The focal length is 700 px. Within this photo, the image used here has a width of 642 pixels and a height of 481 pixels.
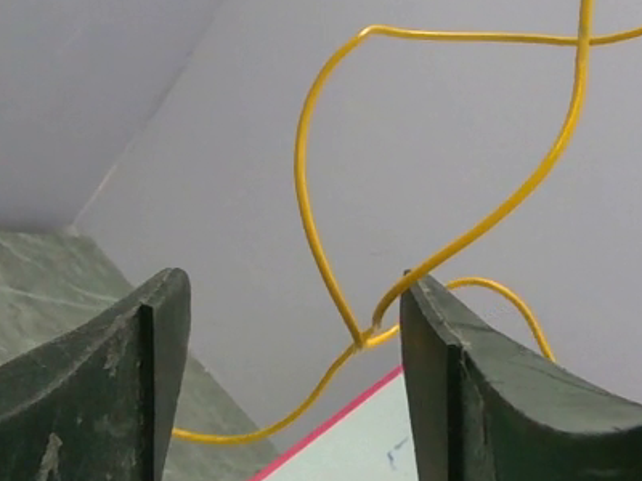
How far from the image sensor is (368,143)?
67.0 centimetres

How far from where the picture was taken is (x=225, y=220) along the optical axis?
28.97 inches

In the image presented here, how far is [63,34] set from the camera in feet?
2.06

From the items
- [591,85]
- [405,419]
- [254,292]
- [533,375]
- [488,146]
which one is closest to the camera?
[533,375]

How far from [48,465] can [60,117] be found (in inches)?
26.55

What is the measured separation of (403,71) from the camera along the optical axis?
25.86 inches

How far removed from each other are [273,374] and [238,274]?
0.353 feet

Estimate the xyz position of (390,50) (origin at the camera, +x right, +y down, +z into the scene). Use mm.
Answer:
(67, -184, 664)

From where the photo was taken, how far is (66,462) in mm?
82

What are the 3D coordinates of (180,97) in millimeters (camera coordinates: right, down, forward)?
(-157, -161, 771)

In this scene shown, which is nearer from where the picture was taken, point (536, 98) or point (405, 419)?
point (405, 419)

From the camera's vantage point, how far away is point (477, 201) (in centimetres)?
62.0

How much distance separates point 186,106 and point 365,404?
39.4cm

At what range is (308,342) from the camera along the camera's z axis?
0.69 meters

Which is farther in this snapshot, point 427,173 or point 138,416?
point 427,173

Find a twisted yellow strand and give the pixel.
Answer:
[461, 140]

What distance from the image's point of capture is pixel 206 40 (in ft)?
2.49

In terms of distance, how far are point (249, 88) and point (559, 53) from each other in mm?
314
